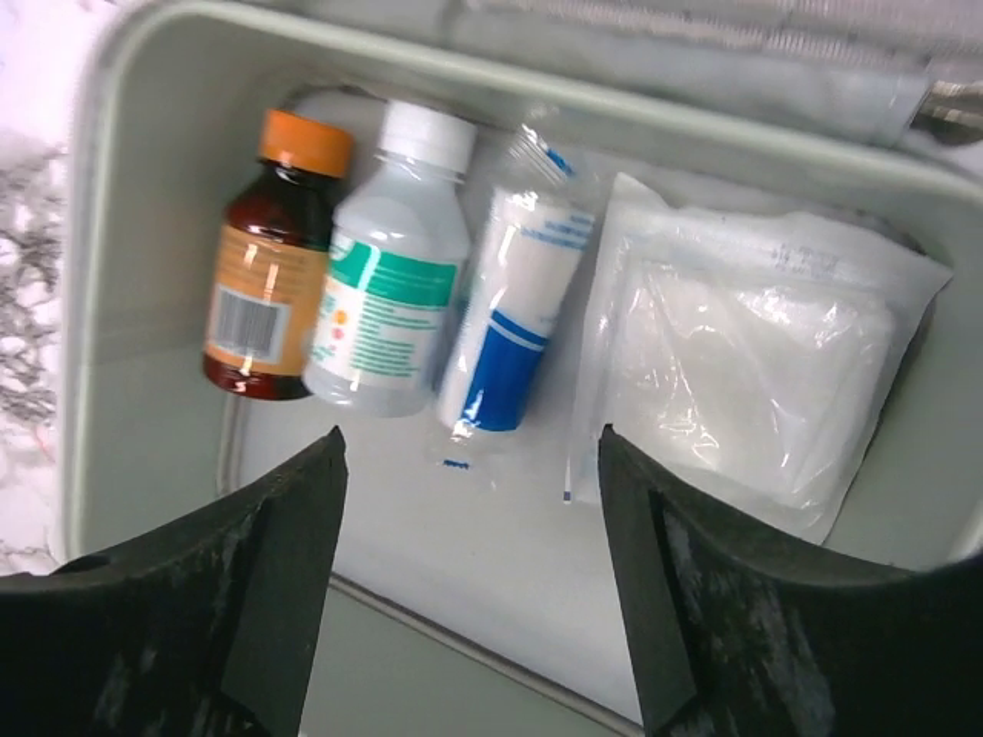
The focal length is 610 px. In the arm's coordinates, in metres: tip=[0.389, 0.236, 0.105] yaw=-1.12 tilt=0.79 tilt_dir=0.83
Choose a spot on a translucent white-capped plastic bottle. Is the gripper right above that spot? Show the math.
Translucent white-capped plastic bottle: at (401, 241)
Spot straight below the gripper: (554, 393)
Offset right in the image ≈ -0.036 m
Offset up in the image ≈ 0.053 m
Image right, in the arm's axes = (cos(yaw), sin(yaw)) = (cos(-1.12), sin(-1.12)) = (0.436, -0.900)
Image up, in the arm's axes = (-sin(yaw), cos(yaw)) = (0.900, 0.436)
Move = offset right × image right + offset up × image up = -0.036 × (0.436, -0.900) + 0.053 × (0.900, 0.436) = (0.032, 0.056) m
Goal = tip + move = (0.389, 0.236) + (0.032, 0.056) = (0.421, 0.292) m
Distance to move = √(0.032² + 0.056²) = 0.064 m
Lined up (within 0.02 m)? 0.064 ≥ 0.02, so no
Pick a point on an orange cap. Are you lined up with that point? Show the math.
Orange cap: at (304, 145)
Spot straight below the gripper: (554, 393)
Offset right in the image ≈ -0.075 m
Offset up in the image ≈ 0.088 m
Image right, in the arm's axes = (cos(yaw), sin(yaw)) = (cos(-1.12), sin(-1.12)) = (0.436, -0.900)
Image up, in the arm's axes = (-sin(yaw), cos(yaw)) = (0.900, 0.436)
Move = offset right × image right + offset up × image up = -0.075 × (0.436, -0.900) + 0.088 × (0.900, 0.436) = (0.046, 0.106) m
Goal = tip + move = (0.389, 0.236) + (0.046, 0.106) = (0.435, 0.342) m
Distance to move = √(0.046² + 0.106²) = 0.116 m
Lined up (within 0.02 m)? 0.116 ≥ 0.02, so no
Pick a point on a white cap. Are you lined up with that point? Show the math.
White cap: at (421, 134)
Spot straight below the gripper: (554, 393)
Offset right in the image ≈ -0.032 m
Offset up in the image ≈ 0.086 m
Image right, in the arm's axes = (cos(yaw), sin(yaw)) = (cos(-1.12), sin(-1.12)) = (0.436, -0.900)
Image up, in the arm's axes = (-sin(yaw), cos(yaw)) = (0.900, 0.436)
Move = offset right × image right + offset up × image up = -0.032 × (0.436, -0.900) + 0.086 × (0.900, 0.436) = (0.063, 0.066) m
Goal = tip + move = (0.389, 0.236) + (0.063, 0.066) = (0.452, 0.302) m
Distance to move = √(0.063² + 0.066²) = 0.091 m
Lined up (within 0.02 m)? 0.091 ≥ 0.02, so no
